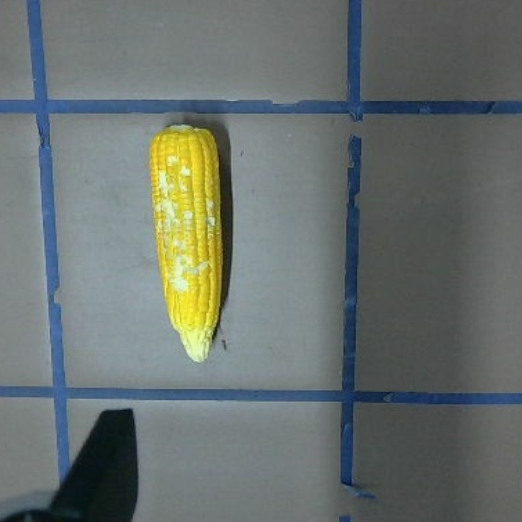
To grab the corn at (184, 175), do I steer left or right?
Left
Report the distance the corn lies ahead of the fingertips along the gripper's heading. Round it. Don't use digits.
Thirty centimetres
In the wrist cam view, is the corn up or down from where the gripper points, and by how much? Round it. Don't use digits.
Up four centimetres
